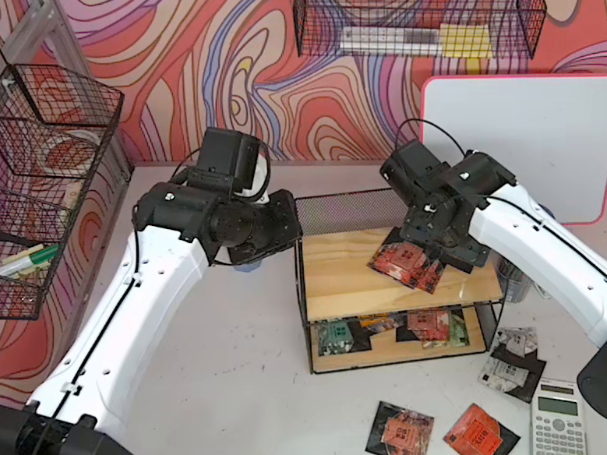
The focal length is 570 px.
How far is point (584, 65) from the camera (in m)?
1.096
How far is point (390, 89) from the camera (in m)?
1.133
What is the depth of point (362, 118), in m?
1.185
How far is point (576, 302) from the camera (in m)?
0.548
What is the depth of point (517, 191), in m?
0.603
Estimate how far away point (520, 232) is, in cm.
57.4
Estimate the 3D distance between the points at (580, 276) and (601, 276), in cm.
2.0
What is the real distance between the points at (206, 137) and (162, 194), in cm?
8.8
